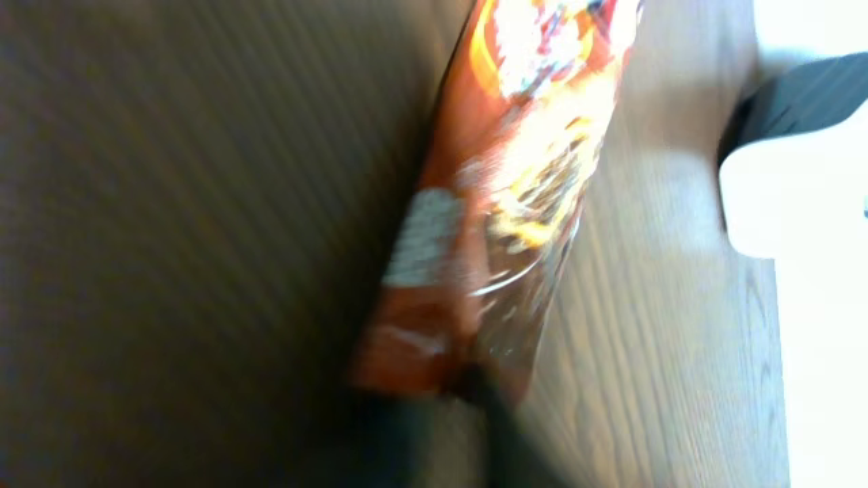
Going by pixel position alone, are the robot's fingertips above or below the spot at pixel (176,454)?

Above.

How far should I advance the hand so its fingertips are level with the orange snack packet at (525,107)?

About 1.0 inches.

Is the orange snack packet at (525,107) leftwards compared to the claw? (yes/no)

no

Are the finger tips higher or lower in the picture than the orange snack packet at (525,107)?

Lower.

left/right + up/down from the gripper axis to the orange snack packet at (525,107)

0.8 inches to the right; 2.3 inches up.

